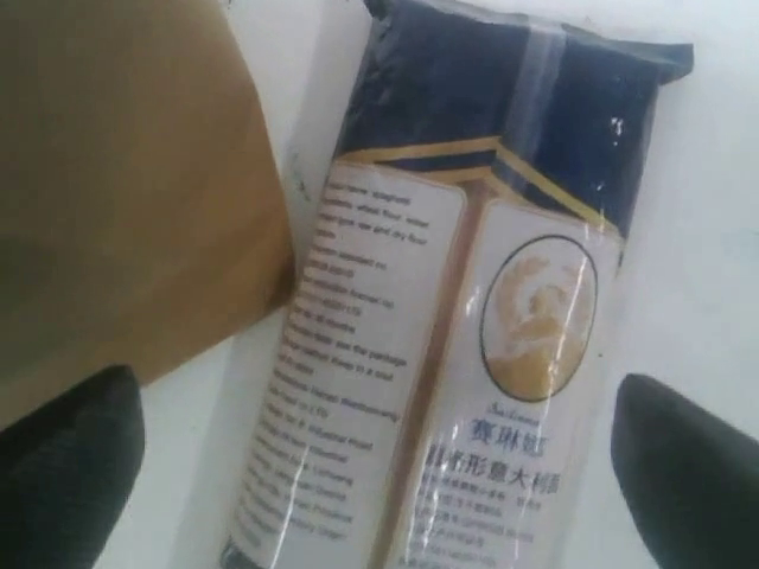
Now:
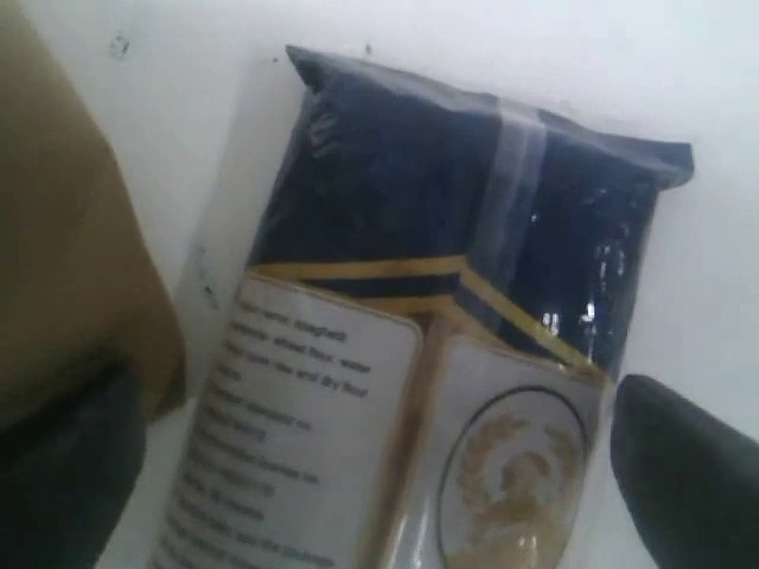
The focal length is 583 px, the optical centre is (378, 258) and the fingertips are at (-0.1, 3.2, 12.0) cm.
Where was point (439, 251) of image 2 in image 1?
[480, 134]
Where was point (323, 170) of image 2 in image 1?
[388, 76]
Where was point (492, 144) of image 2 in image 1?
[522, 47]
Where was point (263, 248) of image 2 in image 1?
[346, 141]
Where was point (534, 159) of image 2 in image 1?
[555, 57]
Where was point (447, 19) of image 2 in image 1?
out of view
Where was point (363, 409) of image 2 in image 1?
[424, 253]
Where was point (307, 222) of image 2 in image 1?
[373, 117]
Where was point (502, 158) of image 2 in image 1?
[529, 57]
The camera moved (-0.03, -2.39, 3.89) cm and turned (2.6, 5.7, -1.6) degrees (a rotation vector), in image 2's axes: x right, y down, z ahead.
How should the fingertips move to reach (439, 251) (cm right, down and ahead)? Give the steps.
Same point in image 1: (480, 134)
Lens distortion: small
Without the rotation = (480, 134) rotated by (-2.6, -5.7, 1.6) degrees = (423, 165)
Disparity in y = 165 − 251 = -86 px
Pixels from centre = 165 − 258 = -93 px
Depth = (focal length × move down − pixels from centre × move ahead) / disparity = (583 × (-2.39) − (-93) × 3.89) / (-86) = (-1393.37 − (-361.77)) / (-86) = -1031.6 / (-86) = 12.0 cm
Right of the camera = (x − centre x) × depth / focal length = (439 − 378) × 12.0 / 583 = 1.3 cm
Down from the camera = (y − centre y) × depth / focal length = (251 − 258) × 12.0 / 583 = -0.1 cm
From the fingertips = (right, down, depth) − fingertips = (1.3, -0.1, 12.0) − (-0.1, 3.2, 12.0) = (1.4, -3.3, 0.0) cm
If I closed now, would that point be between the fingertips? no
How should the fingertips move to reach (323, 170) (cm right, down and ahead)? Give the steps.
Same point in image 1: (388, 76)
Lens distortion: small
Without the rotation = (388, 76) rotated by (-2.6, -5.7, 1.6) degrees = (335, 104)
Disparity in y = 104 − 170 = -66 px
Pixels from centre = 104 − 258 = -154 px
Depth = (focal length × move down − pixels from centre × move ahead) / disparity = (583 × (-2.39) − (-154) × 3.89) / (-66) = (-1393.37 − (-599.06)) / (-66) = -794.31 / (-66) = 12.0 cm
Right of the camera = (x − centre x) × depth / focal length = (323 − 378) × 12.0 / 583 = -1.1 cm
Down from the camera = (y − centre y) × depth / focal length = (170 − 258) × 12.0 / 583 = -1.8 cm
From the fingertips = (right, down, depth) − fingertips = (-1.1, -1.8, 12.0) − (-0.1, 3.2, 12.0) = (-1.0, -5.0, 0.0) cm
If I closed now, would that point be between the fingertips? no
